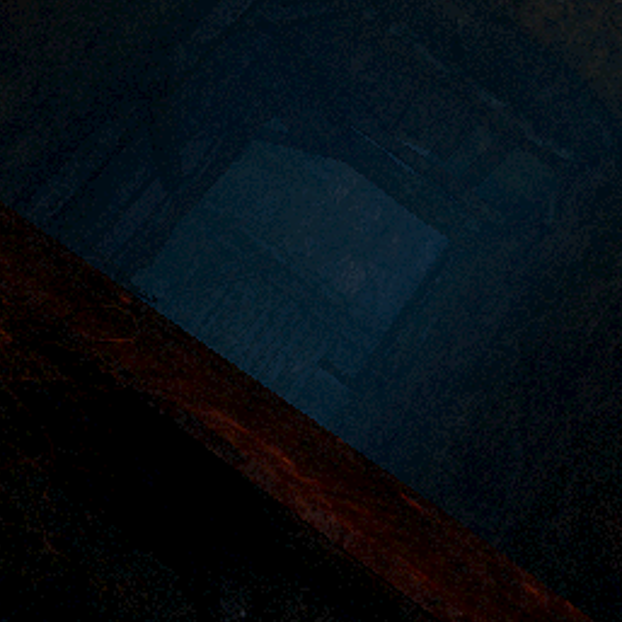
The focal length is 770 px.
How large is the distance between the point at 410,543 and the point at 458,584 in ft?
0.44

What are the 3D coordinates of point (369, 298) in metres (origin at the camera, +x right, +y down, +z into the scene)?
(1.26, -0.34, 16.87)

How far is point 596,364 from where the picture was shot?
16.2ft

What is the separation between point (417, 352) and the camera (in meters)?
12.0

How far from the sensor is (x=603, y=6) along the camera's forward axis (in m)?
6.12

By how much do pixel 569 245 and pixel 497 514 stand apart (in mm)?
3144

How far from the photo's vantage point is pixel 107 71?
24.4ft

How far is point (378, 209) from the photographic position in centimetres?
1695

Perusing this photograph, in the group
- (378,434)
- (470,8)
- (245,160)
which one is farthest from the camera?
(245,160)

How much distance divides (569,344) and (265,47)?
20.6ft

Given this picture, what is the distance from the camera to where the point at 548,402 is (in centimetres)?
540

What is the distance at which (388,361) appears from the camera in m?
12.4

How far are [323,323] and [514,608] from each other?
14.1 m

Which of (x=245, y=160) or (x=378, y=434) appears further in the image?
(x=245, y=160)

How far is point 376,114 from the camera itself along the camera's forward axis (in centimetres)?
1090

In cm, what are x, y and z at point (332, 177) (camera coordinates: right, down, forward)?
(46, -294, 1676)

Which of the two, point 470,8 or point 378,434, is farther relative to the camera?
point 378,434

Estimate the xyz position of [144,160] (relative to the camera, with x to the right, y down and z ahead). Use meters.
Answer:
(-2.15, -1.99, 10.22)

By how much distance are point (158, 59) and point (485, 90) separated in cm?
349

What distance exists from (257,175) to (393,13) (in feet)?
27.0

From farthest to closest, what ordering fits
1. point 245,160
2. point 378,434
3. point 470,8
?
point 245,160
point 378,434
point 470,8

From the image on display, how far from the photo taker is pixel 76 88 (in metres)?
7.15
